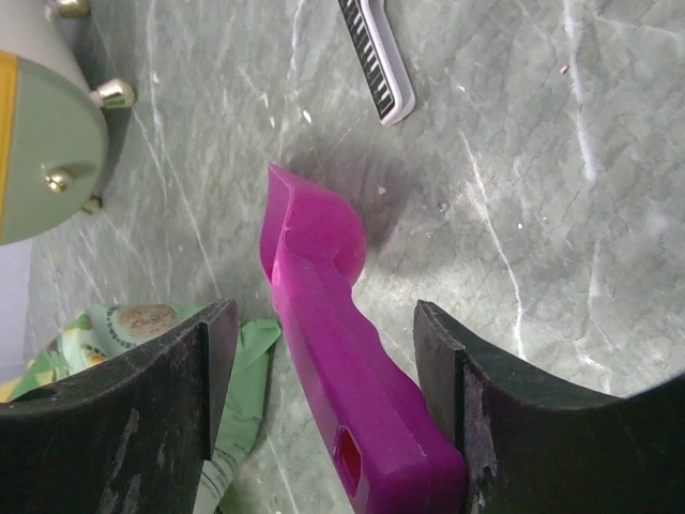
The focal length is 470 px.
depth reading for the point at [603, 356]: 17.5 centimeters
the point at [463, 216] z distance from camera: 20.7 centimeters
measured depth of the point at [320, 133]: 26.0 centimeters
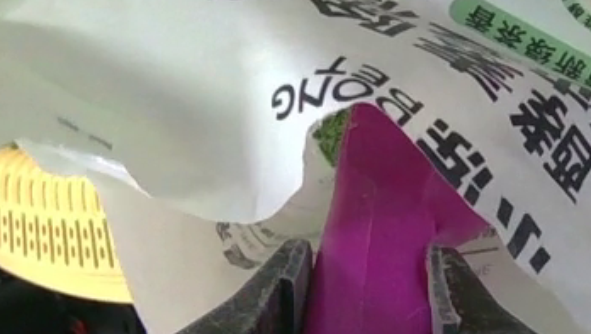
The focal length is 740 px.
depth reading for the point at [551, 53]: 19.2 centimeters
the point at [19, 306] z distance from camera: 56.3 centimeters
measured depth of the point at [394, 285]: 12.4 centimeters
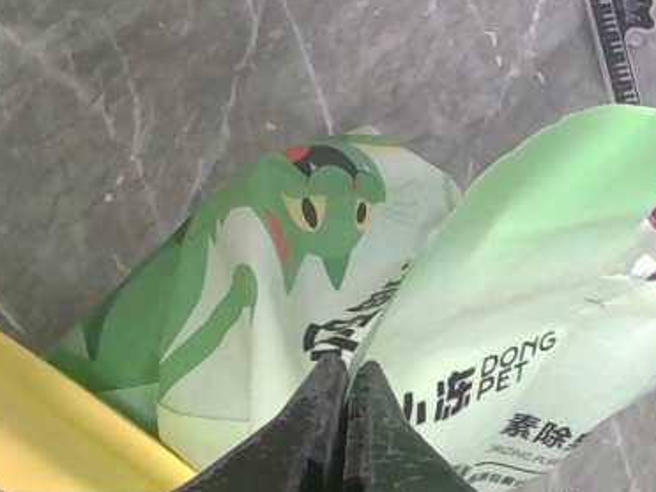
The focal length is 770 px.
depth reading for the point at [328, 209]: 29.6 centimeters
the point at [262, 108] z distance from camera: 41.9 centimeters
measured depth of the point at [472, 369]: 18.9 centimeters
